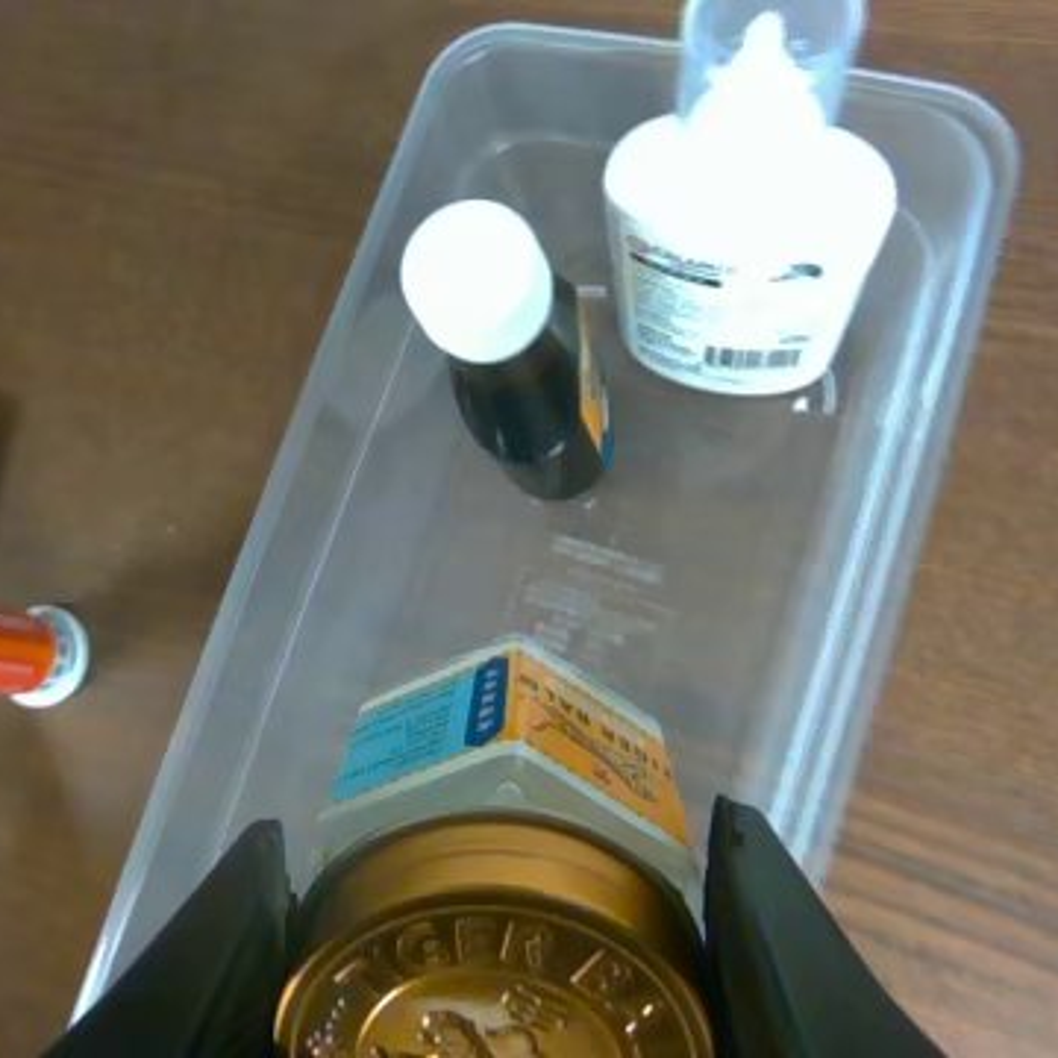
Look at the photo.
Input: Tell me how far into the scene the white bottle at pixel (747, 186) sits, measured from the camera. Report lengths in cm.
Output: It's roughly 19.9 centimetres from the lens.
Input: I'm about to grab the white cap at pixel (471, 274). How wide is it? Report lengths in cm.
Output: roughly 3.0 centimetres
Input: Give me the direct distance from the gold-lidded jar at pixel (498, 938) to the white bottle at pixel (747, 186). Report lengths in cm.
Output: approx 17.2 centimetres
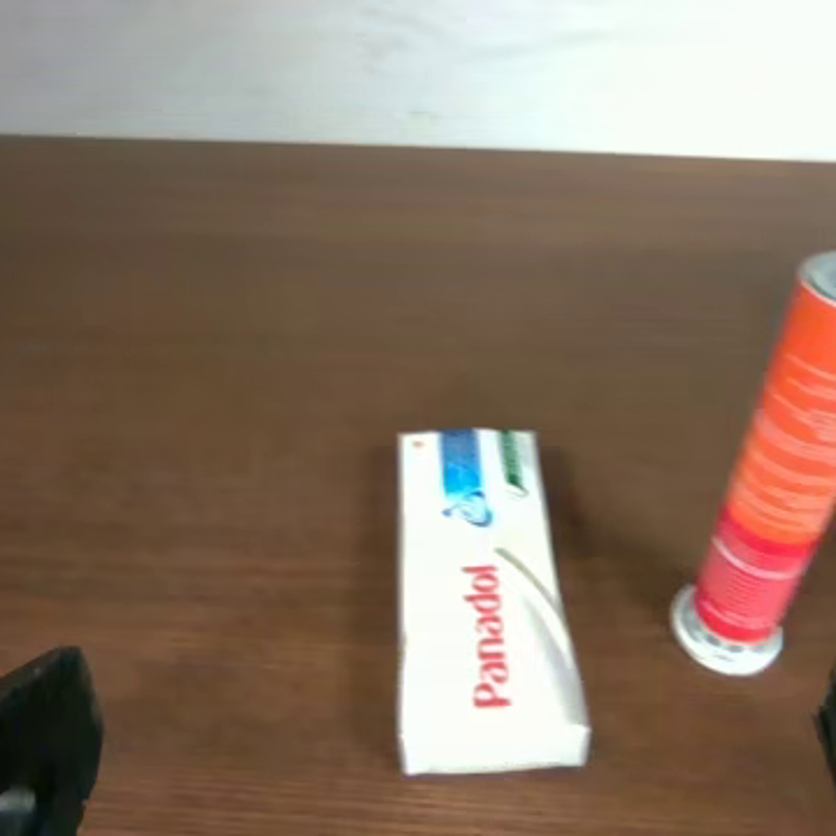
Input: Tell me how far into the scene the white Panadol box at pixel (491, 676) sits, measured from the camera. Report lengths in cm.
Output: It's roughly 21.1 centimetres from the lens.
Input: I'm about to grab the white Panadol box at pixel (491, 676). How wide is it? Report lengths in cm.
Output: roughly 4.8 centimetres
